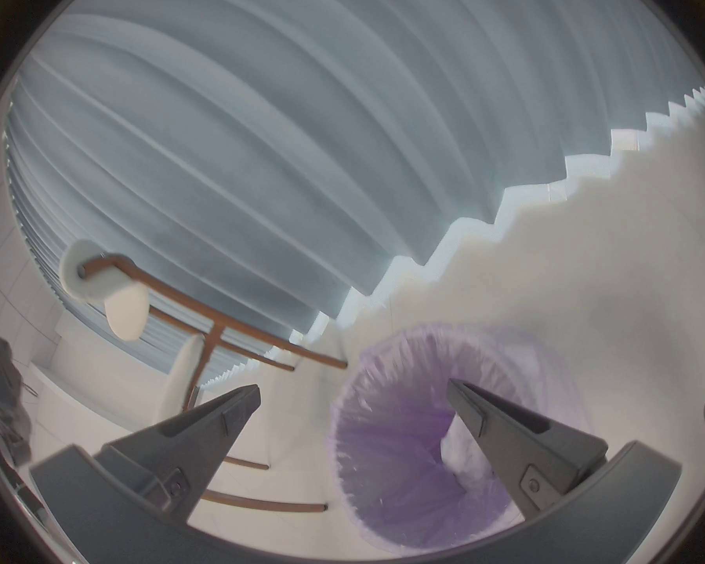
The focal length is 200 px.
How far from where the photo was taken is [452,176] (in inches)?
15.78

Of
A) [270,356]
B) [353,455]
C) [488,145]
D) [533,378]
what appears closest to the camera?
[533,378]

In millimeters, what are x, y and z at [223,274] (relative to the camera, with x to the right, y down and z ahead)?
(-457, -30, 649)

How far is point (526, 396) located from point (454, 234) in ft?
1.707

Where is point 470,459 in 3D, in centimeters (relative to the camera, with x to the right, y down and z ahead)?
(16.2, 24.3, 19.4)

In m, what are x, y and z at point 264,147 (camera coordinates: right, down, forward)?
(-0.208, -0.318, 0.407)

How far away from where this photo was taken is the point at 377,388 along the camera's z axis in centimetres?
24.2

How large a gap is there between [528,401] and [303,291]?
63.5 cm

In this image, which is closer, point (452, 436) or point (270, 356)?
point (452, 436)

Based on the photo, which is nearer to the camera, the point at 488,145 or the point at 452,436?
the point at 452,436

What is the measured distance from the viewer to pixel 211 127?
1.105 ft

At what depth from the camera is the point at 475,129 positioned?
33.7cm

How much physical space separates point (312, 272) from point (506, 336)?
568mm

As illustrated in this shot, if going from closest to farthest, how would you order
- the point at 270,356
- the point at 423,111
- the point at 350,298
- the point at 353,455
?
the point at 353,455
the point at 423,111
the point at 350,298
the point at 270,356

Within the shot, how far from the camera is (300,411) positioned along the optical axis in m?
0.645

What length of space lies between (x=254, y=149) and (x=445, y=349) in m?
0.541

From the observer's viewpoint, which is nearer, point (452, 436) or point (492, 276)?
point (452, 436)

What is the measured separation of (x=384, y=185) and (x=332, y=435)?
1.510 ft

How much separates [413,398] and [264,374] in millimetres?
1018

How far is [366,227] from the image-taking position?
56.4cm

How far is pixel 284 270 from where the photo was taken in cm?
62.3

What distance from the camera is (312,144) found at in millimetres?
329

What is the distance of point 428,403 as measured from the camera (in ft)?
0.795
